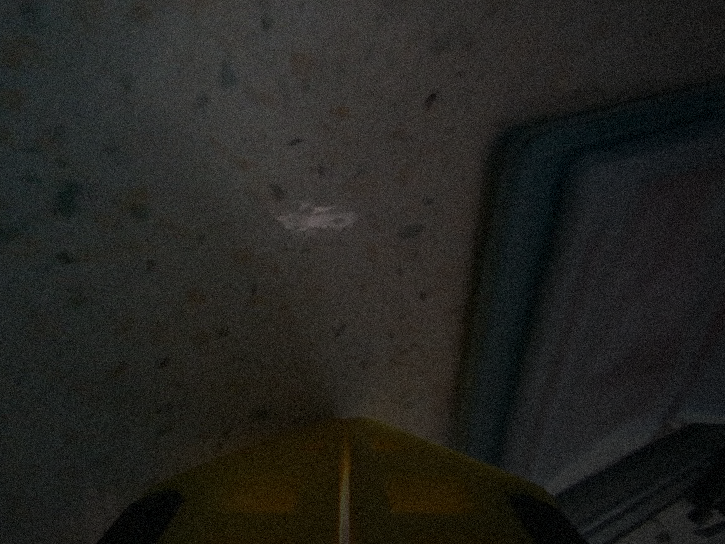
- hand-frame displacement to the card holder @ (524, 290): right 0.03 m, up 0.03 m, forward 0.01 m
